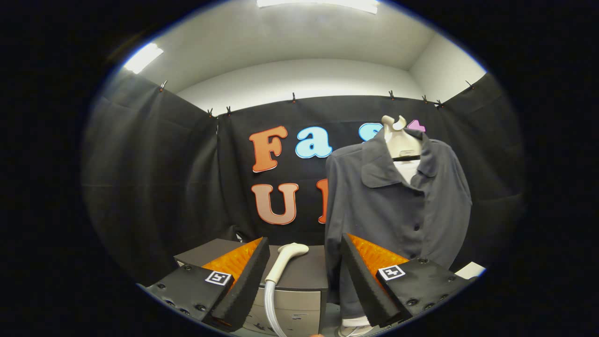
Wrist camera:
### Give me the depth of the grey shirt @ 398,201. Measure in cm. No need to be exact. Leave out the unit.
32

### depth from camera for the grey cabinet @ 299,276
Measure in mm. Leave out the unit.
362

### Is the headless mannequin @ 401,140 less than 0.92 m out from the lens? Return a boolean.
true

